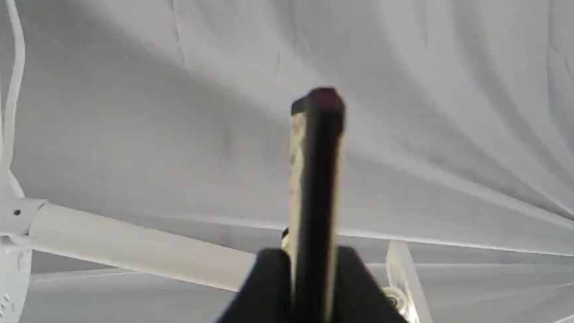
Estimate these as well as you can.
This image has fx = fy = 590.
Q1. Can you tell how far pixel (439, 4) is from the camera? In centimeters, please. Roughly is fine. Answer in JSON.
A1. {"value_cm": 126}

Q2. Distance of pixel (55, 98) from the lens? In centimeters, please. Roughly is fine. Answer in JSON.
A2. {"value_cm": 123}

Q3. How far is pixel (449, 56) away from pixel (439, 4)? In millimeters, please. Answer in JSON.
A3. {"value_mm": 113}

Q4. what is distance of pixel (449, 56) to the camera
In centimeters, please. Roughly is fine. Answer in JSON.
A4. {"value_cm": 128}

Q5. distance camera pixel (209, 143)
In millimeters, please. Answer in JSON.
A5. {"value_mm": 1274}

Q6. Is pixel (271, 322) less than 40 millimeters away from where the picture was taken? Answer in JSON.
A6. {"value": false}

